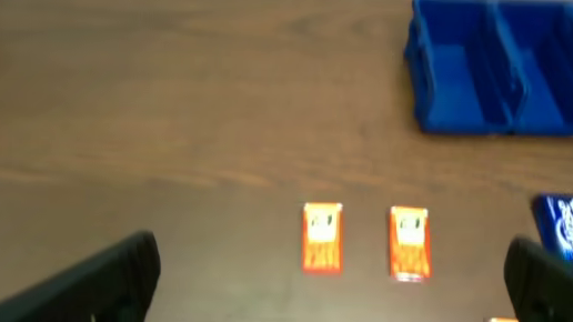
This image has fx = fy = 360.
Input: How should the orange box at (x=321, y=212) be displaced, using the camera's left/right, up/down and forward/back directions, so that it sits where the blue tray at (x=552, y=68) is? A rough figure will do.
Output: 29 centimeters right / 16 centimeters up / 10 centimeters forward
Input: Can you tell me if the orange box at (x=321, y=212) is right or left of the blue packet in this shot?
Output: left
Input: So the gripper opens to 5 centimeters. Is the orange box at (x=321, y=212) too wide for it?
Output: no
